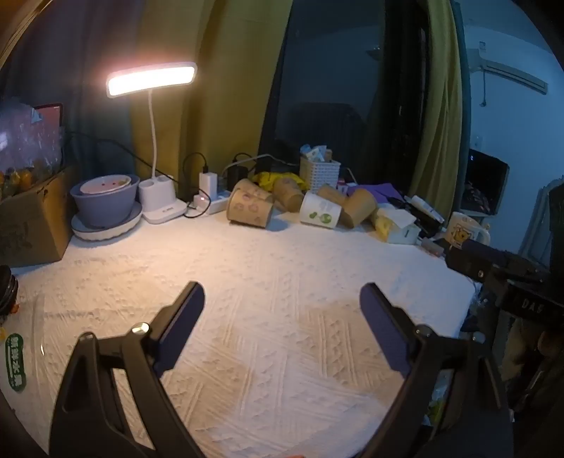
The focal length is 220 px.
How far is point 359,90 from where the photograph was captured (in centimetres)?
80.8

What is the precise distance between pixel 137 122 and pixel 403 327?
1.711ft

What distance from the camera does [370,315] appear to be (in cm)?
9.7

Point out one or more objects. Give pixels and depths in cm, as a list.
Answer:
- brown printed cup (249, 208): 41.7 cm
- plain brown cup (359, 207): 45.9 cm

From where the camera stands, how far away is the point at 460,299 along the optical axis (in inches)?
10.84

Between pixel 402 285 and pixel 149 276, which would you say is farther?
pixel 402 285

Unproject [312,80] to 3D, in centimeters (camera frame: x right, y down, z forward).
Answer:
(11.3, -52.3, 62.9)

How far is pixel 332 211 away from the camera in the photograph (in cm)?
44.6

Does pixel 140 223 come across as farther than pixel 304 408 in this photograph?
Yes

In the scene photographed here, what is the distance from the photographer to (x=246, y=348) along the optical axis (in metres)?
0.198

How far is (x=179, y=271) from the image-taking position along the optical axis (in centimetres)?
28.8

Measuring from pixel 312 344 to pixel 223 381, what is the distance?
104mm

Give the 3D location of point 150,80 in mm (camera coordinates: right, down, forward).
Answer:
(-205, -232, 233)

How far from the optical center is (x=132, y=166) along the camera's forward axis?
39.4cm

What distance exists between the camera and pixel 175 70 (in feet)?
0.807

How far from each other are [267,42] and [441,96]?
98.1 centimetres

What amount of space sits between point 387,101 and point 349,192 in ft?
2.678

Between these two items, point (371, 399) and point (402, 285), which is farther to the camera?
point (402, 285)
